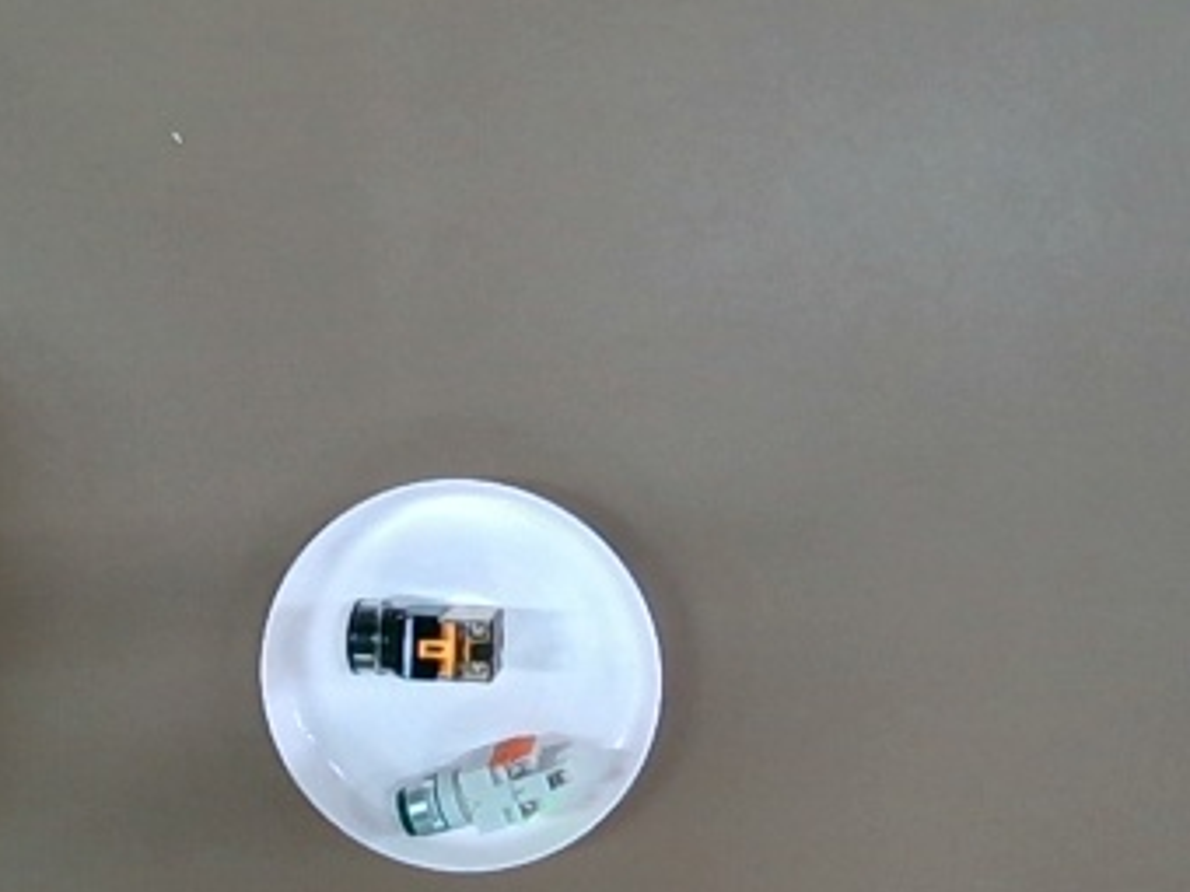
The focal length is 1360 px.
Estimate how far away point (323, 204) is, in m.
0.61
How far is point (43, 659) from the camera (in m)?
0.65
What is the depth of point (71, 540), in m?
0.64
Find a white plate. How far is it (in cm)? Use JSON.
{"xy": [460, 543], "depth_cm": 62.4}
